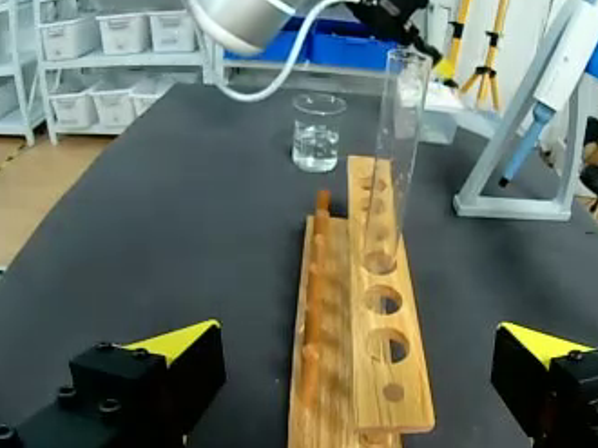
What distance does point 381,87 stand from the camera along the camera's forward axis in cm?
215.3

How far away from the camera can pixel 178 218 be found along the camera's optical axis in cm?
39.1

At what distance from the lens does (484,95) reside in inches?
71.33

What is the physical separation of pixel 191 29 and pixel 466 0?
1.378 metres

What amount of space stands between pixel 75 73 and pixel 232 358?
106.41 inches

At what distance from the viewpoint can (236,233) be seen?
1.235 ft

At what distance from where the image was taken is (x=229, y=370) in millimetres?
256

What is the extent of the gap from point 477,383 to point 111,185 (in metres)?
0.438

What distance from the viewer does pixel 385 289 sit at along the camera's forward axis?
210 mm

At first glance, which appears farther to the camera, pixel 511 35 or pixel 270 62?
pixel 511 35

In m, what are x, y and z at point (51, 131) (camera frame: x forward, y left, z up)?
(2.077, 1.651, 0.549)

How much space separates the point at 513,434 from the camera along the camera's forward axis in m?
0.204

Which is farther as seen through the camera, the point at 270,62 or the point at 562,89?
the point at 270,62

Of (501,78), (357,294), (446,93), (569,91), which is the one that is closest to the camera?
(357,294)

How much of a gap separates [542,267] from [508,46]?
91.91 inches

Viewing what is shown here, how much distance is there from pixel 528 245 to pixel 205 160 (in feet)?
1.341

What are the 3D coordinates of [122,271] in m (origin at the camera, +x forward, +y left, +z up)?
(0.325, 0.164, -0.045)

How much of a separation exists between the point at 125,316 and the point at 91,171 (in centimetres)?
26.0

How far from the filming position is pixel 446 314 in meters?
0.297

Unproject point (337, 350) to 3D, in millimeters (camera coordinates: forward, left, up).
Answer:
(256, -25, -89)

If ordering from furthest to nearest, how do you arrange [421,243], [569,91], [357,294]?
[421,243], [569,91], [357,294]

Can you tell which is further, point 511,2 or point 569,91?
point 511,2

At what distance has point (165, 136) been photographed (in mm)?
542
